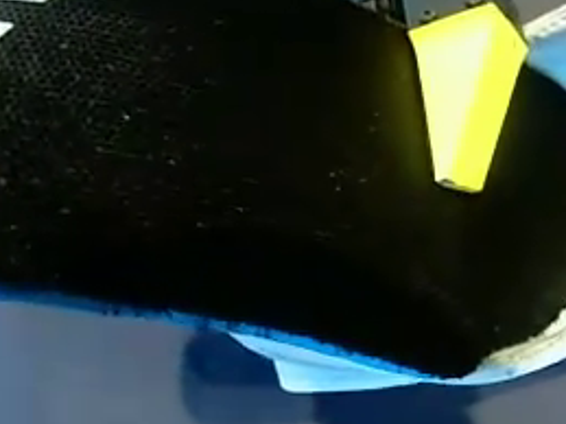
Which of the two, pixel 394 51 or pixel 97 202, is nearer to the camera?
pixel 97 202

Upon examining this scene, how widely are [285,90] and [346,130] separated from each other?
1.3 cm

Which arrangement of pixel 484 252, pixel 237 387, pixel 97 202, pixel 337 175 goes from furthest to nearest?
pixel 237 387
pixel 484 252
pixel 337 175
pixel 97 202

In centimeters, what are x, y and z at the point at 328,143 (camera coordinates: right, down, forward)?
(0.7, -1.1, 7.3)

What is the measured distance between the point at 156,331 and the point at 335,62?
179 millimetres

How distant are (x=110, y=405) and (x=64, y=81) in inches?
8.04

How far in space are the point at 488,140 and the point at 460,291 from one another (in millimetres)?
33

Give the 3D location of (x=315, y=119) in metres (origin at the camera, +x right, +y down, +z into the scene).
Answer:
(0.005, -0.015, 0.072)

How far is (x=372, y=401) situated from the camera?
0.178 metres

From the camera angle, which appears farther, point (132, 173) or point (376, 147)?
point (376, 147)

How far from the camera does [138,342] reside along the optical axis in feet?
0.715

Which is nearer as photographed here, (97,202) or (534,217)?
(97,202)

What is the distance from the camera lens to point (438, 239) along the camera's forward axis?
0.087 m

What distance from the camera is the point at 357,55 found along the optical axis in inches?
3.12

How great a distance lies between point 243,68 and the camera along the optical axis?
2.55 inches

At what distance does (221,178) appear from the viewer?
0.061m

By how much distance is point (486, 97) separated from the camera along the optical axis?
0.282ft

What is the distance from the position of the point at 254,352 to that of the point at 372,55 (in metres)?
0.153

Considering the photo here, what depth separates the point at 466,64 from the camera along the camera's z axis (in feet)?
0.280

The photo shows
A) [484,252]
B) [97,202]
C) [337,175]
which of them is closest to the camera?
[97,202]

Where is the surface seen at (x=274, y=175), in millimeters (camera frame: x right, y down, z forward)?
(-1, -5, 66)

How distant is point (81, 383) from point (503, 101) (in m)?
0.232

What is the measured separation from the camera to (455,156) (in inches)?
3.41
